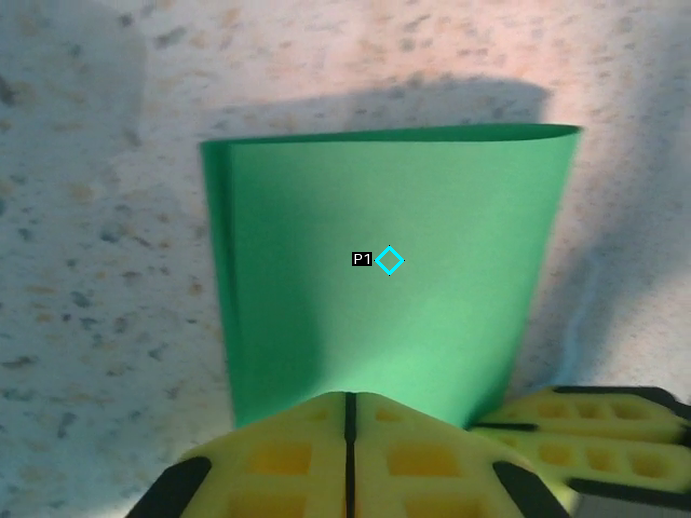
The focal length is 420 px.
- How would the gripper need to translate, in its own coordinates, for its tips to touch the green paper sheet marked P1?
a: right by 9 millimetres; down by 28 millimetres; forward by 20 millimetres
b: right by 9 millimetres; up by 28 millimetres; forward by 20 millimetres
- b
